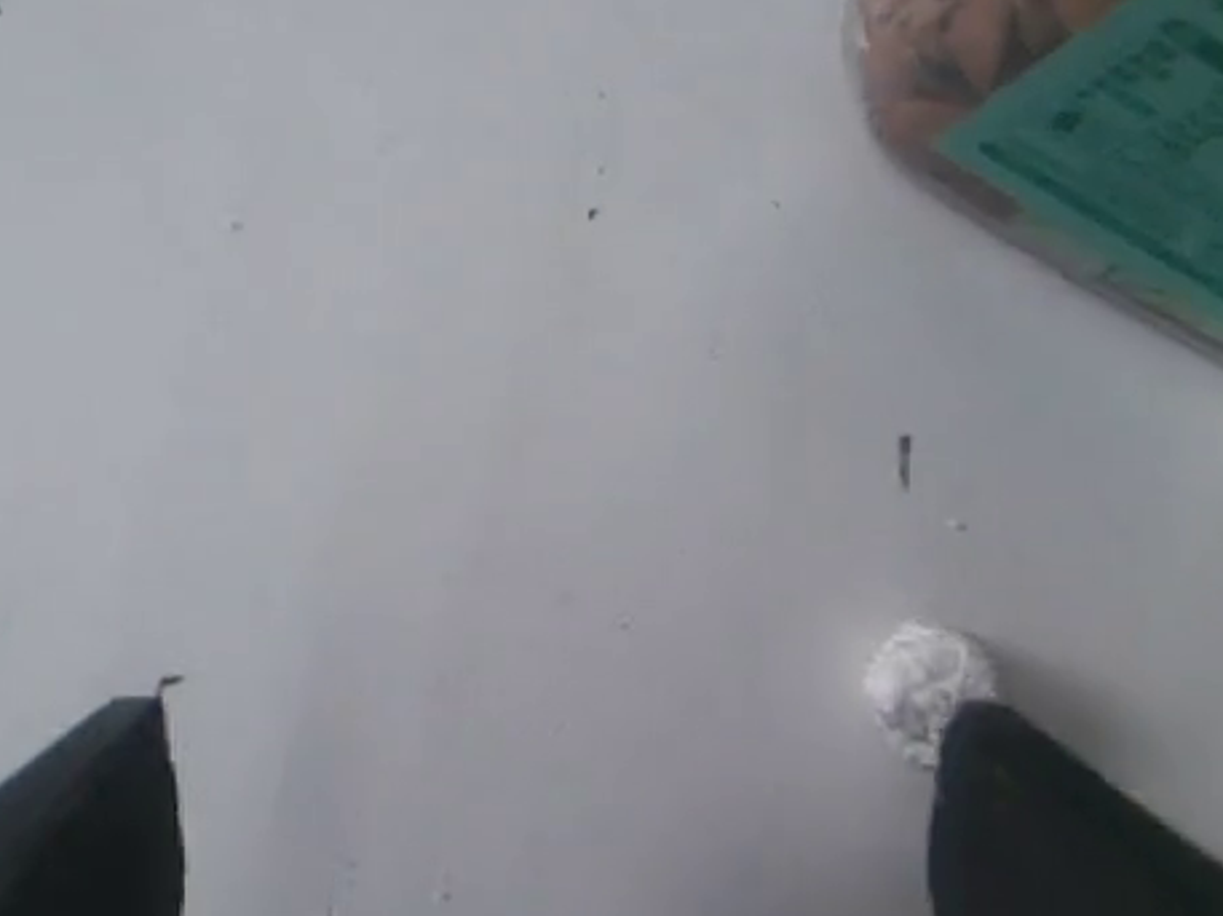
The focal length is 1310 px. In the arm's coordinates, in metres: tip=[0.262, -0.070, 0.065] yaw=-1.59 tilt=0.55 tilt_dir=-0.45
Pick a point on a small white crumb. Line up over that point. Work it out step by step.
Small white crumb: at (927, 670)
Going straight down, the gripper lands at: (459, 747)
Gap right in the image ≈ 0.060 m
Gap up in the image ≈ 0.009 m
Image right, in the arm's axes = (cos(yaw), sin(yaw)) = (cos(-1.59), sin(-1.59)) = (-0.019, -1.000)
Image up, in the arm's axes = (-sin(yaw), cos(yaw)) = (1.000, -0.019)
Move = gap right · image right + gap up · image up = 0.060 · (-0.019, -1.000) + 0.009 · (1.000, -0.019) = (0.008, -0.060) m
New position = tip + move = (0.262, -0.070) + (0.008, -0.060) = (0.270, -0.130) m
Distance to move = √(0.008² + (-0.060)²) = 0.061 m
Lined up before moving (within 0.02 m)? 0.061 ≥ 0.02, so no
